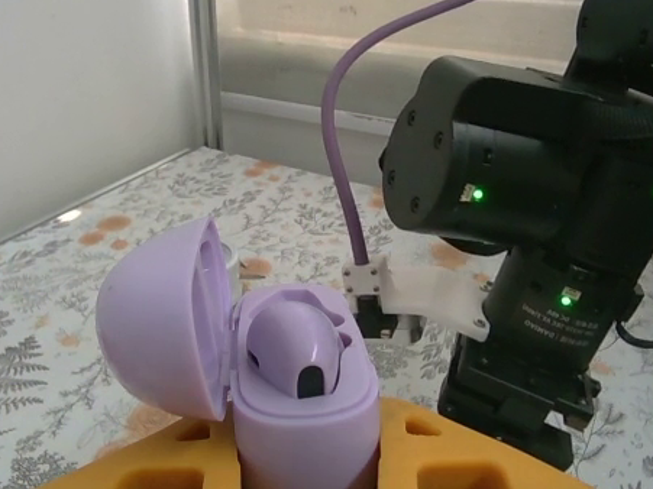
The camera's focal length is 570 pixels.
The lid @ column 164, row 298 — how wide is it in reality? I need it in millimeters. Return JSON. -> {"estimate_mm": 19}
The purple earbud @ column 293, row 339 — how wide is it in reality? I need it in millimeters. Return JSON. -> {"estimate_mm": 13}
Find the depth of the purple charging case @ column 174, row 339. I need it in millimeters. Return JSON. -> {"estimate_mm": 69}
